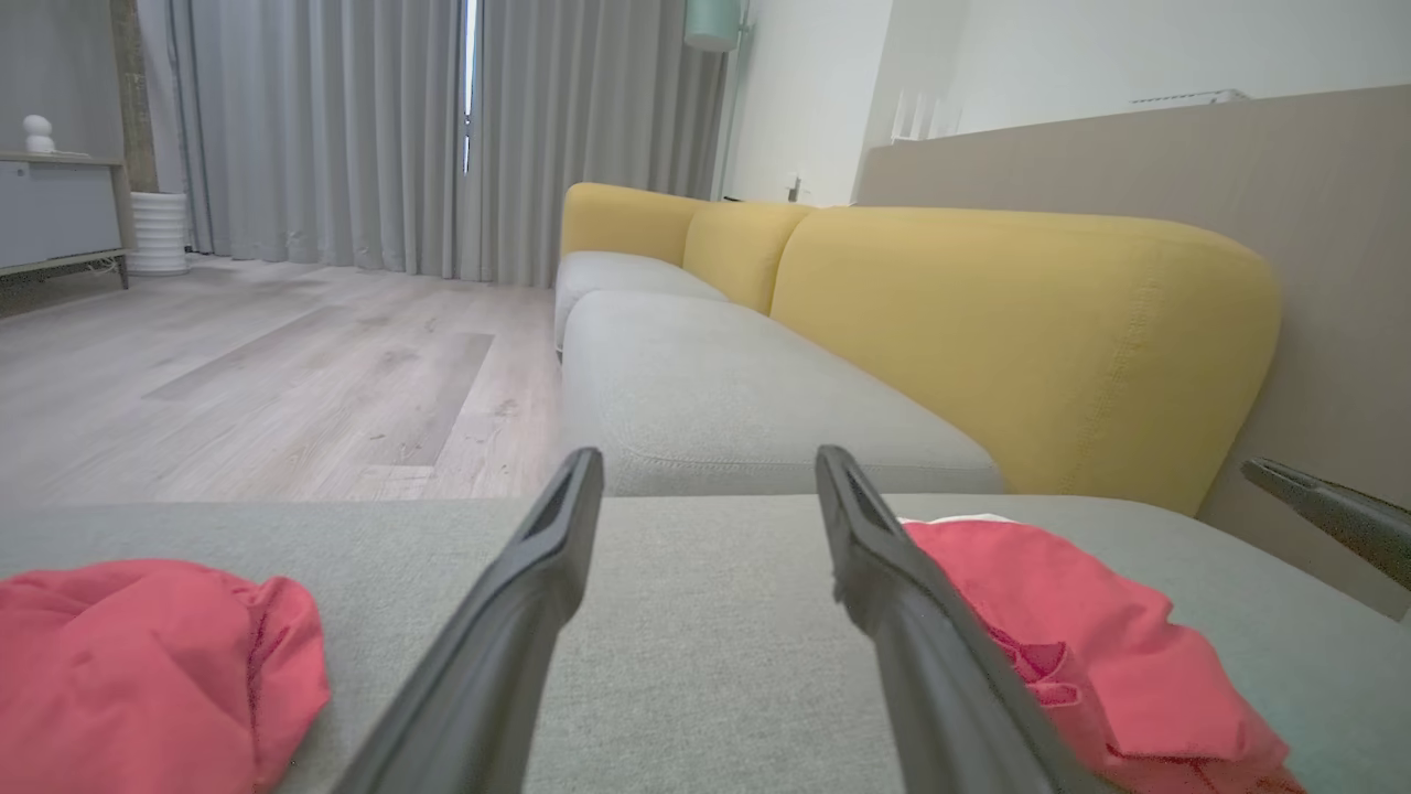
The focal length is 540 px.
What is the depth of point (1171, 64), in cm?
112.5
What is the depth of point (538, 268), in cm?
341.7
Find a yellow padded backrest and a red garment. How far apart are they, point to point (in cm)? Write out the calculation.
Yellow padded backrest: pixel (1075, 329), depth ≈ 70.4 cm
Red garment: pixel (163, 685), depth ≈ 15.0 cm
Gap across the image ≈ 67.8 cm
Depth gap = 70.4 - 15.0 = 55.4 cm
Distance = sqrt(gap across the image^2 + depth gap^2) = sqrt(67.8^2 + 55.4^2) = 87.6 cm
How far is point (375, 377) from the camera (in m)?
1.572
